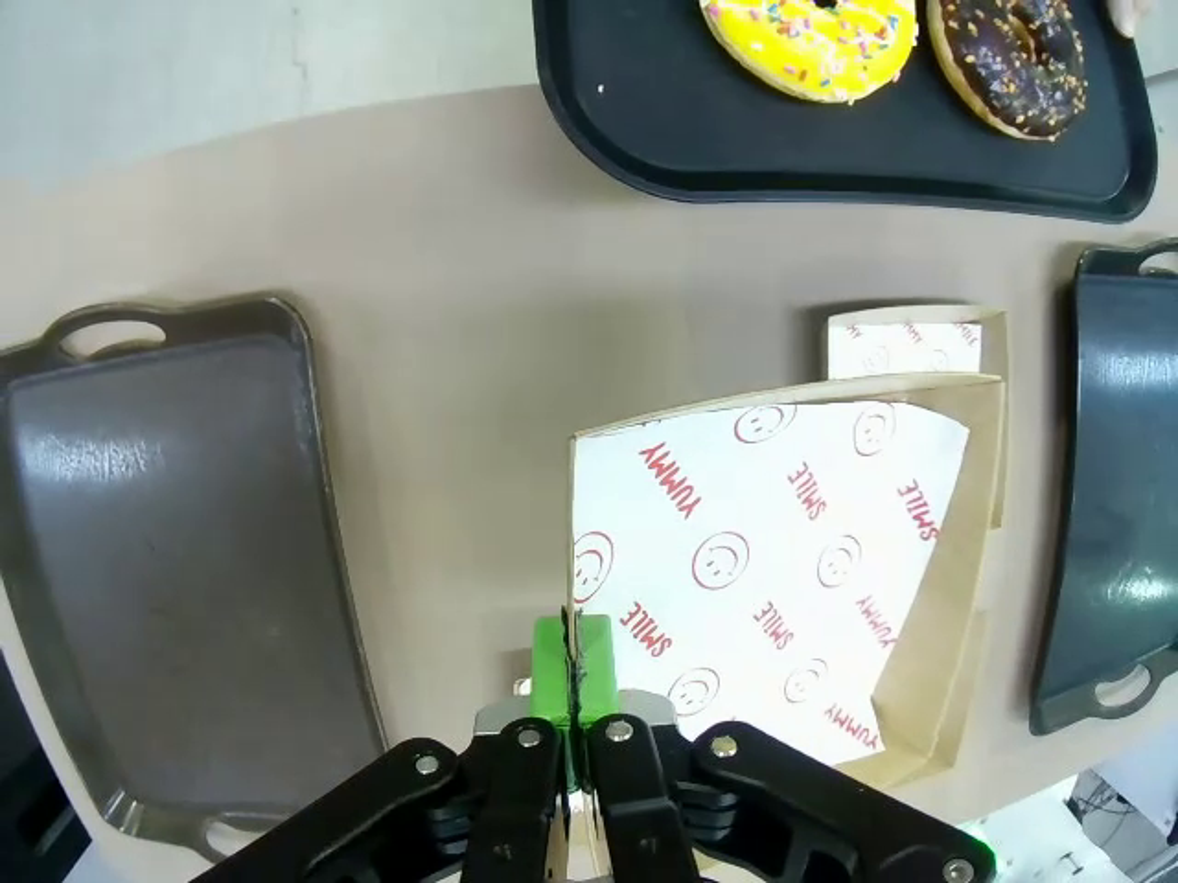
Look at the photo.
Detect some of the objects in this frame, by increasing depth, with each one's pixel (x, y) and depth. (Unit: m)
chocolate sprinkled donut: [1018, 65]; 0.309 m
yellow sprinkled donut: [812, 50]; 0.312 m
black tray: [645, 89]; 0.335 m
dark gray tray: [172, 567]; 0.369 m
black tray: [1112, 622]; 0.434 m

